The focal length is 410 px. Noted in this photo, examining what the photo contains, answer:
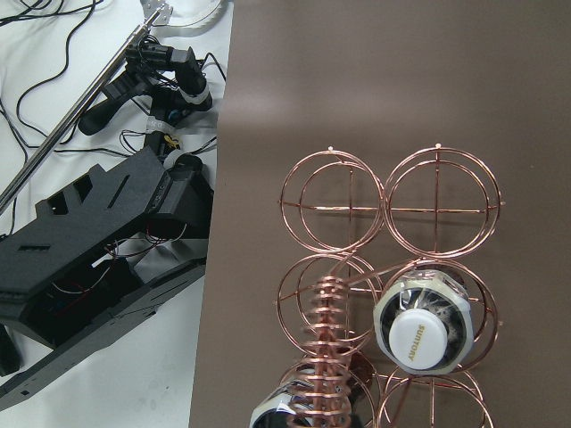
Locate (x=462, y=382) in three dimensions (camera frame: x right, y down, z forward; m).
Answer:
(0.182, 0.171, 0.427)

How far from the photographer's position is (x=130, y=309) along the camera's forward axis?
50.3 centimetres

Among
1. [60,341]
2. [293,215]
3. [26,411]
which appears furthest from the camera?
[26,411]

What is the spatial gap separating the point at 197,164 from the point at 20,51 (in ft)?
1.37

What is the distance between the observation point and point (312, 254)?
47.3 cm

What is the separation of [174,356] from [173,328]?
41 millimetres

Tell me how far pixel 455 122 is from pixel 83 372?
64.8cm

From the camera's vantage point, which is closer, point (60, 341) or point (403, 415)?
point (403, 415)

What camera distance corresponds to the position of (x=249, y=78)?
502 millimetres

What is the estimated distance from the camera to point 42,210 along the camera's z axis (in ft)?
1.78

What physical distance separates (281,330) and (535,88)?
1.227 feet

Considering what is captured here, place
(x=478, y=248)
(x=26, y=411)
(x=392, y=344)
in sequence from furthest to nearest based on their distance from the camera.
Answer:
1. (x=26, y=411)
2. (x=478, y=248)
3. (x=392, y=344)

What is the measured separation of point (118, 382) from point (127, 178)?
1.089 ft

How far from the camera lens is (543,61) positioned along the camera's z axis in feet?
1.39

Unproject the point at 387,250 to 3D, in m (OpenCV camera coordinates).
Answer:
(0.111, 0.037, 0.453)

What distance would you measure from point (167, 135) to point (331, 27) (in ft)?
0.93

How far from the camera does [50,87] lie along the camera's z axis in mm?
706

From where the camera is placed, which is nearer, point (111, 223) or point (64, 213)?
point (111, 223)

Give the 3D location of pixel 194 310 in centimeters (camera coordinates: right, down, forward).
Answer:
(-13.5, 13.9, 61.2)

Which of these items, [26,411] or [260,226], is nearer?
[260,226]

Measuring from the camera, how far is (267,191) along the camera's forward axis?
489 mm

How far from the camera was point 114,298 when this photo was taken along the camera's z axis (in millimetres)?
581

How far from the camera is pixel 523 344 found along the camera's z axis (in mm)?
416
